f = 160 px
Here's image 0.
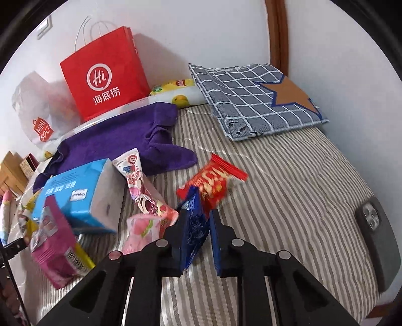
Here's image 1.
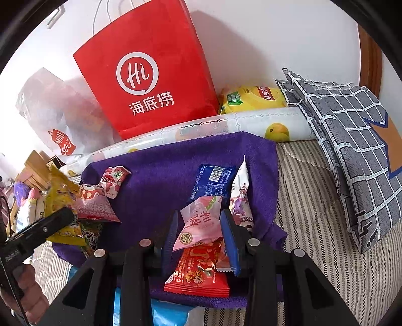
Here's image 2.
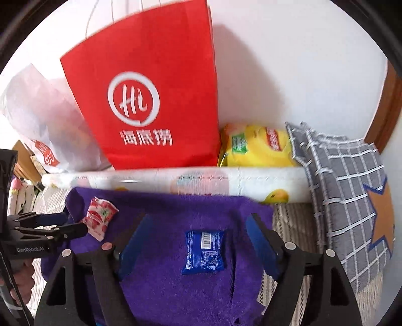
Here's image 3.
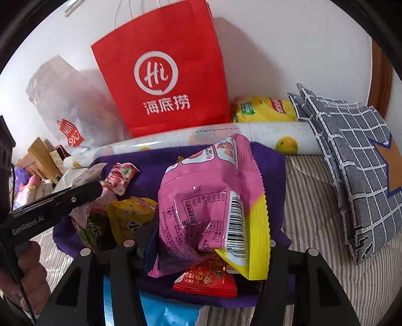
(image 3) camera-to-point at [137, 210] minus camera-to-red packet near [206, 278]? 5.4 cm
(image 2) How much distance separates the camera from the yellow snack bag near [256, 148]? 25.3 cm
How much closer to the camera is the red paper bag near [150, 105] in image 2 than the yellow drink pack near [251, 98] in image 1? 7.6 cm
